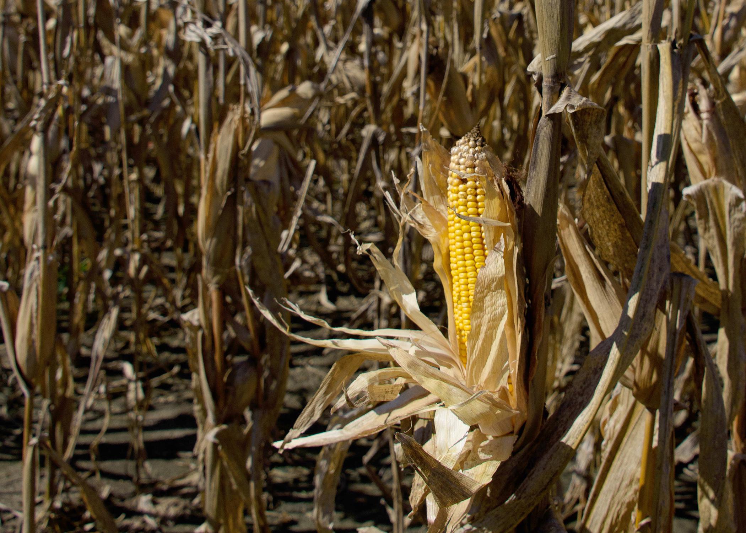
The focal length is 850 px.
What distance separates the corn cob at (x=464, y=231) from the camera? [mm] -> 613 millimetres
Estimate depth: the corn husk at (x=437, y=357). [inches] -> 25.7 inches
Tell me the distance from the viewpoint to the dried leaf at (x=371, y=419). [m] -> 0.677 metres
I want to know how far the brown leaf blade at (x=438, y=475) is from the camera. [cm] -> 57.3 centimetres
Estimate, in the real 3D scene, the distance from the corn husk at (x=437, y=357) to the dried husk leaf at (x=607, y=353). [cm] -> 12.7 centimetres
